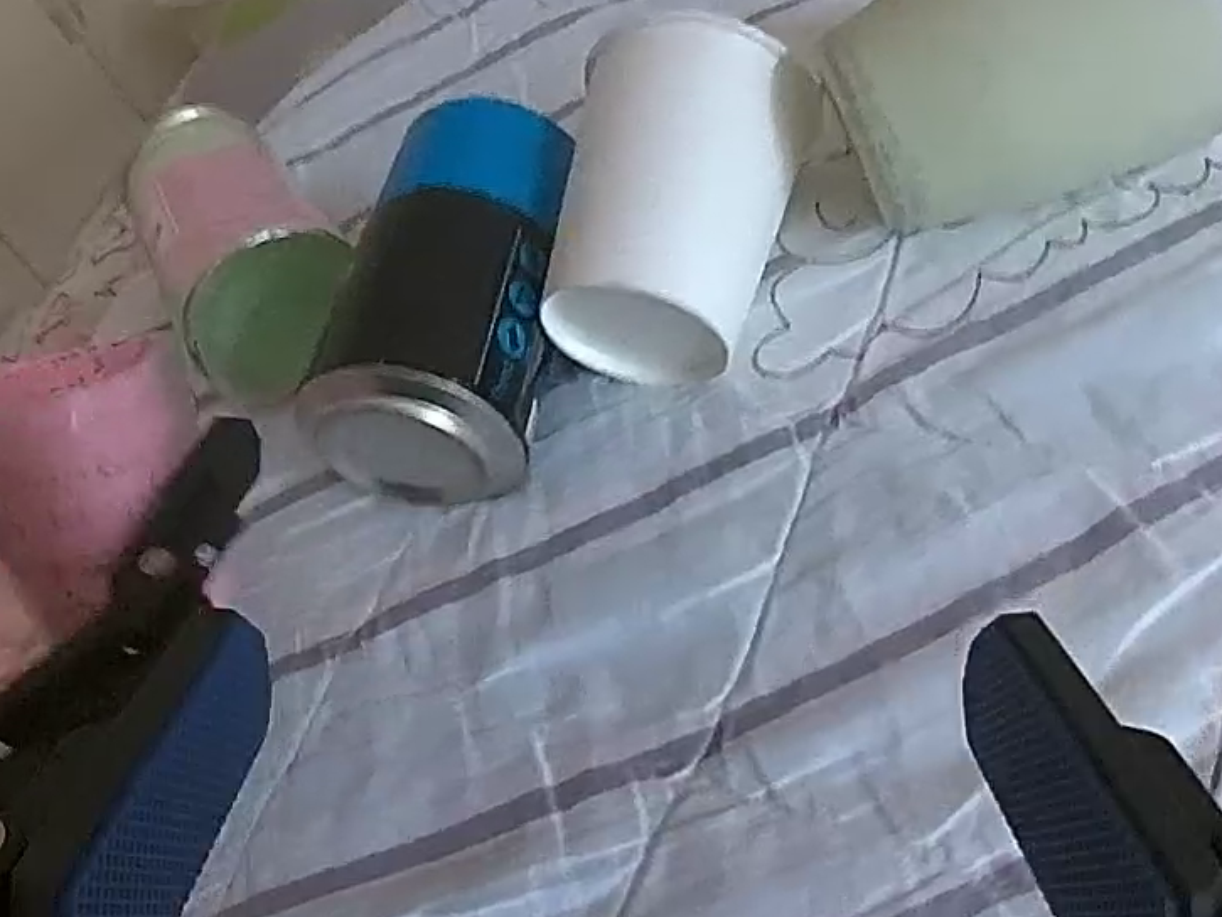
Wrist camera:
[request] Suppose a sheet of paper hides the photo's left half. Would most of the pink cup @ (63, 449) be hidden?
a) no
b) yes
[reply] b
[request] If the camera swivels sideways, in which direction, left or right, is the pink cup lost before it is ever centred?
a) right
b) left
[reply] a
